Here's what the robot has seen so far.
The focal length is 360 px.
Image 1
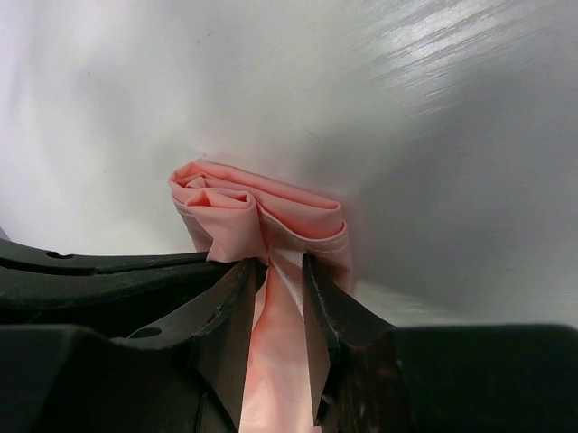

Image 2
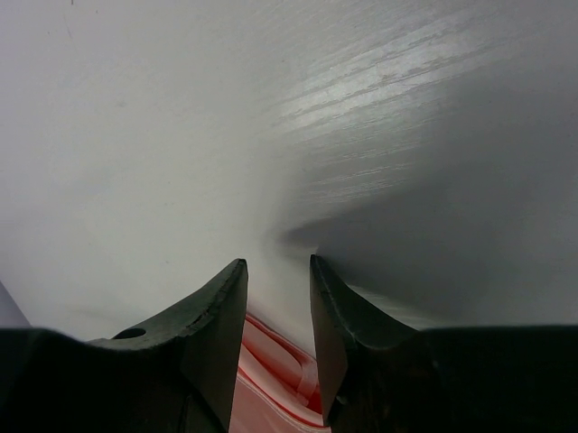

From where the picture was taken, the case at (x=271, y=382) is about 17.5 centimetres away.
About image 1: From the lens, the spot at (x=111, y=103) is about 19.2 centimetres away.
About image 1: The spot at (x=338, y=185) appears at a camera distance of 12.8 centimetres.
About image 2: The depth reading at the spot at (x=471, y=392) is 3.0 centimetres.
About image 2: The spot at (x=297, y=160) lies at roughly 13.3 centimetres from the camera.
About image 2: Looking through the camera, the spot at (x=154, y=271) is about 24.6 centimetres away.
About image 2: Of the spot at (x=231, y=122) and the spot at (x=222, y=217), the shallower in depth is the spot at (x=231, y=122).
